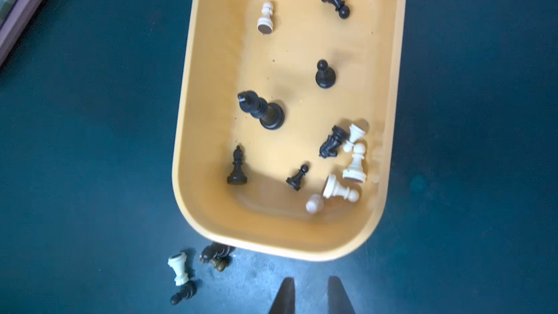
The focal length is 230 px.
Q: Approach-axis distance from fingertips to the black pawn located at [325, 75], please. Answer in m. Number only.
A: 0.161
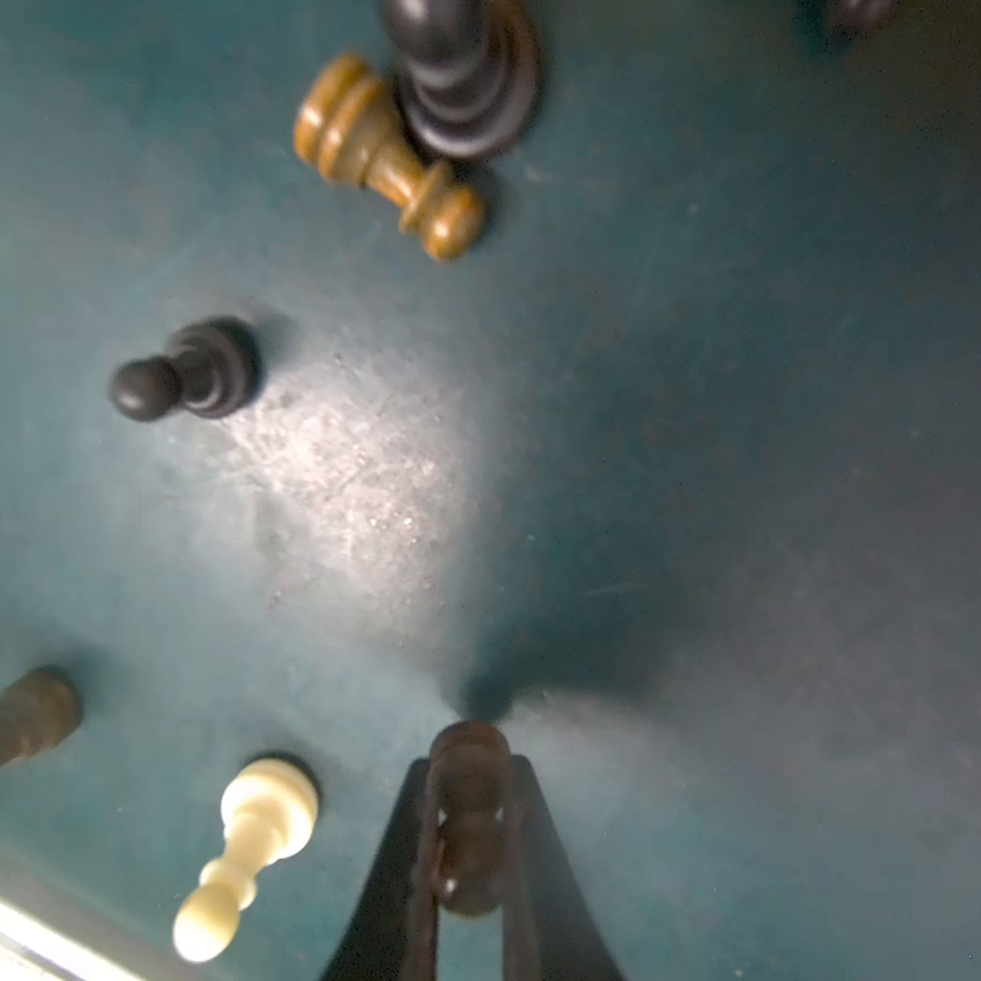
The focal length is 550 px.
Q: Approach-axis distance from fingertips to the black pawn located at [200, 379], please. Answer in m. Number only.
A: 0.031
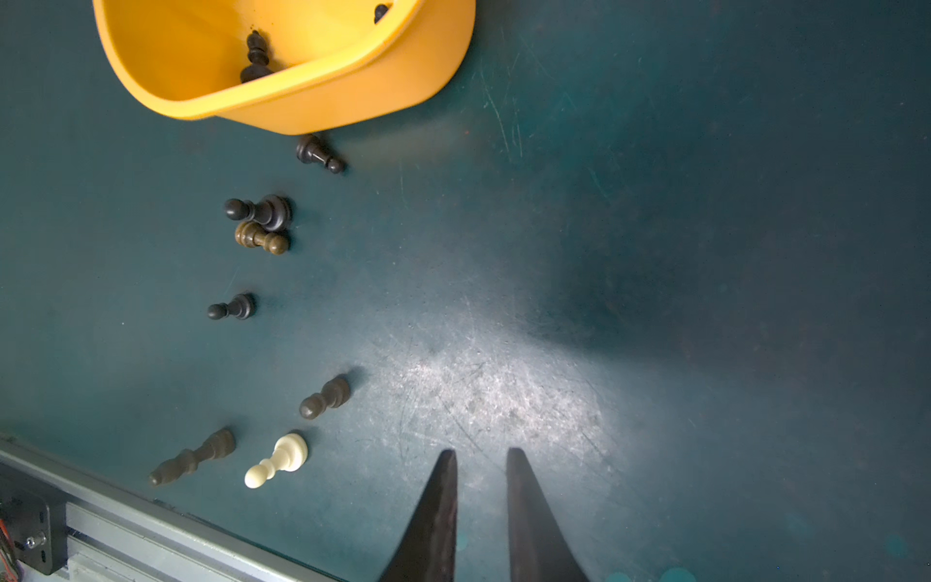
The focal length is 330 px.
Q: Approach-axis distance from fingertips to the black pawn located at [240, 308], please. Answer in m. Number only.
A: 0.119
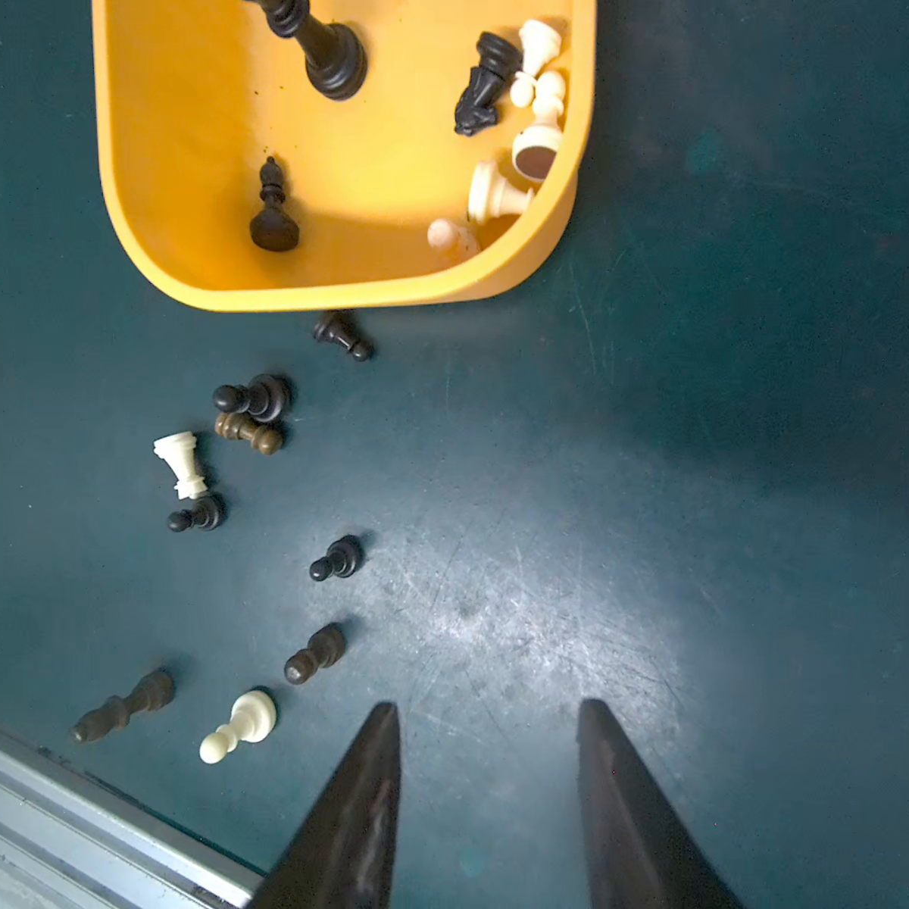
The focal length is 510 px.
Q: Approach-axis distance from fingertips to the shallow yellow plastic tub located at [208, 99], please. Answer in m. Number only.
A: 0.180
